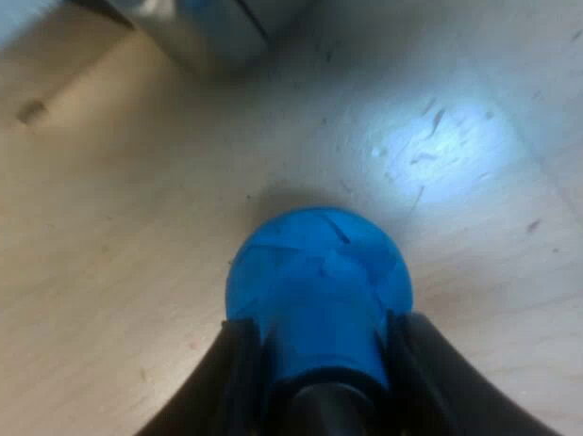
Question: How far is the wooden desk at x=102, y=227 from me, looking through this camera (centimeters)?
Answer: ~18.5 centimeters

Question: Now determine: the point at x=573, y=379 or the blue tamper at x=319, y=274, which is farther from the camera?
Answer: the point at x=573, y=379

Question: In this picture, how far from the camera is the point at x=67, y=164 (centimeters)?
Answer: ~18.1 centimeters

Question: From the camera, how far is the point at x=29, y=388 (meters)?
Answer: ~0.198 meters

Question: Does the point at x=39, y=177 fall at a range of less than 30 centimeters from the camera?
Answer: yes

